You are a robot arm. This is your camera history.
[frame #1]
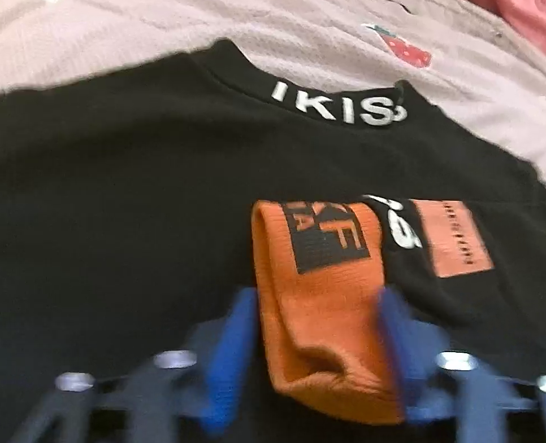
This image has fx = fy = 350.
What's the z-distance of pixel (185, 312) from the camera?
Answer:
about 11.1 cm
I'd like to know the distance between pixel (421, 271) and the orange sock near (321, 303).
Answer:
about 5.8 cm
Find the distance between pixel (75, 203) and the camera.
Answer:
about 12.0 cm
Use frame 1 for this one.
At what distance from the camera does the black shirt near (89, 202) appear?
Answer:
about 12.2 cm
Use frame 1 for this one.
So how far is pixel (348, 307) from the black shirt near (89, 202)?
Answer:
about 10.3 cm
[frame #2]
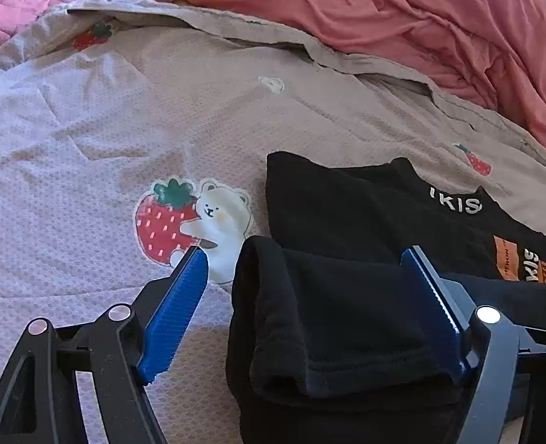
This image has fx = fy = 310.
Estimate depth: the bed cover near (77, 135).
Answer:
about 22.7 cm
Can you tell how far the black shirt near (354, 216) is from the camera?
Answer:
about 22.4 cm
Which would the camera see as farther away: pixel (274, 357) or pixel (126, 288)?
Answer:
pixel (126, 288)
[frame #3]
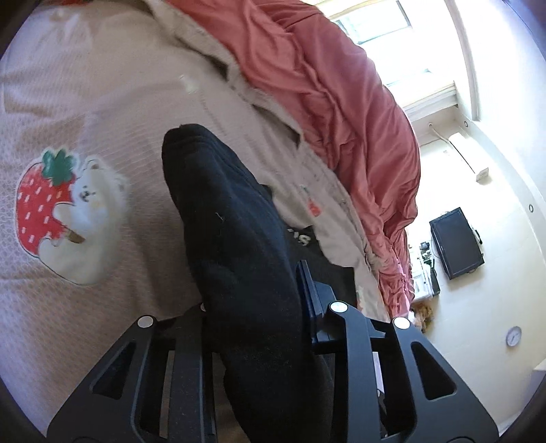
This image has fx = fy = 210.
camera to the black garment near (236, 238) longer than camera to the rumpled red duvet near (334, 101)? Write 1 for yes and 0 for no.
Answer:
0
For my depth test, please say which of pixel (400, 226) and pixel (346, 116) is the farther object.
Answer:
pixel (400, 226)
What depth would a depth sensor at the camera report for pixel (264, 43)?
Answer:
about 32.1 cm
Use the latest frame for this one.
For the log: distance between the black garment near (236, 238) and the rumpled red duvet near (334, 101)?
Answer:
about 51.3 cm
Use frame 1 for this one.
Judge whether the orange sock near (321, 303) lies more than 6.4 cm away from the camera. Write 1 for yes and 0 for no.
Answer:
1
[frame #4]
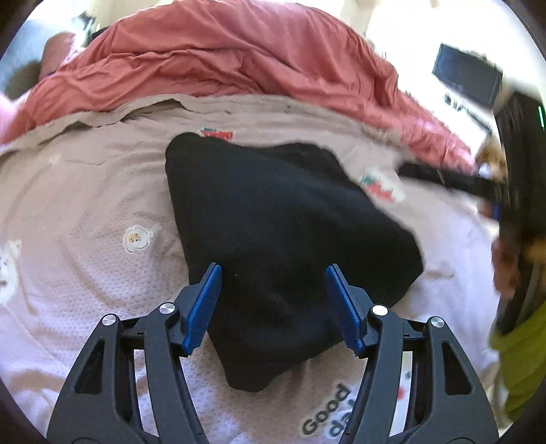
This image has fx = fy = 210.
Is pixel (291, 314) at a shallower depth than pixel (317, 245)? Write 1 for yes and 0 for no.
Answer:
1
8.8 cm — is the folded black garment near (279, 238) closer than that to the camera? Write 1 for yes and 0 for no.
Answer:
0
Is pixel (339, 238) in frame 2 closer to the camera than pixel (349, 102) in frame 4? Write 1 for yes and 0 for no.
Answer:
1
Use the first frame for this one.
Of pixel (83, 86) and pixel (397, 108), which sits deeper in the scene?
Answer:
pixel (397, 108)
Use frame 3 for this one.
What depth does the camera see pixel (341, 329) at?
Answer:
about 7.1 cm
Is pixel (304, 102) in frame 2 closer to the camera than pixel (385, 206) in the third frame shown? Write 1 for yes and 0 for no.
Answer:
1
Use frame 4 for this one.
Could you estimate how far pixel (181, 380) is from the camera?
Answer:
about 4.4 cm
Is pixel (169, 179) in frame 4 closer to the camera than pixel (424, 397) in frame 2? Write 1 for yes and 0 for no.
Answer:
0
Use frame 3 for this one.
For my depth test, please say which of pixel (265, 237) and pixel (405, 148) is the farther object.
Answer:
pixel (405, 148)
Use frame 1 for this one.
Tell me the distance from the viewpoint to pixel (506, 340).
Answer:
about 13.3 cm
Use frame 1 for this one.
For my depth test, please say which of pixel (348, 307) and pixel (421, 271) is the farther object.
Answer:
pixel (421, 271)
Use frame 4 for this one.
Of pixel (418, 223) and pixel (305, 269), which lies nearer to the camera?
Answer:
pixel (305, 269)
